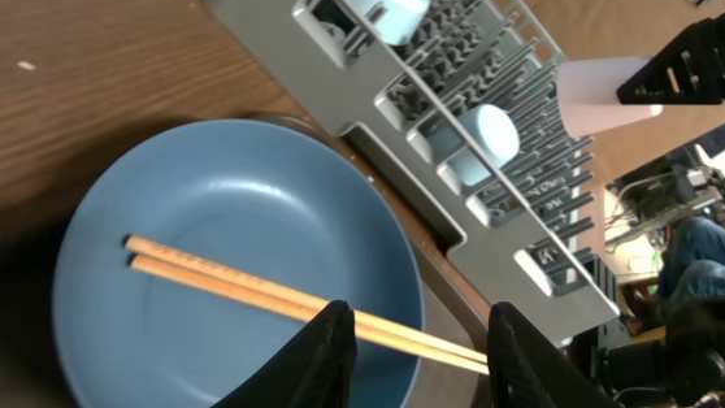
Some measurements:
In the left-right direction, the plate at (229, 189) is displaced from the claw by twelve centimetres left.
Only counting the approach direction, the plate is forward of the fingertip plane by seventeen centimetres.
